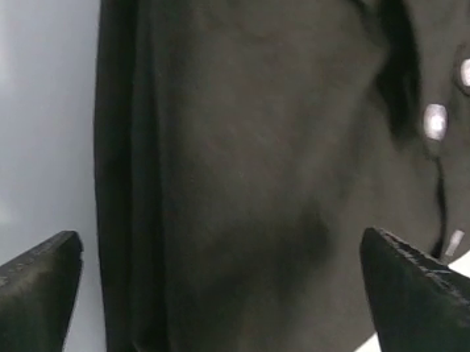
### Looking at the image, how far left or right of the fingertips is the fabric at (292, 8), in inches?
Right 0.9 inches.

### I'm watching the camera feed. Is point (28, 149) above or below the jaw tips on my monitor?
Above.

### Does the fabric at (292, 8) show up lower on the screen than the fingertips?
No.

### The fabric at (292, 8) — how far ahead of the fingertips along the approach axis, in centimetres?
~6.1 centimetres.

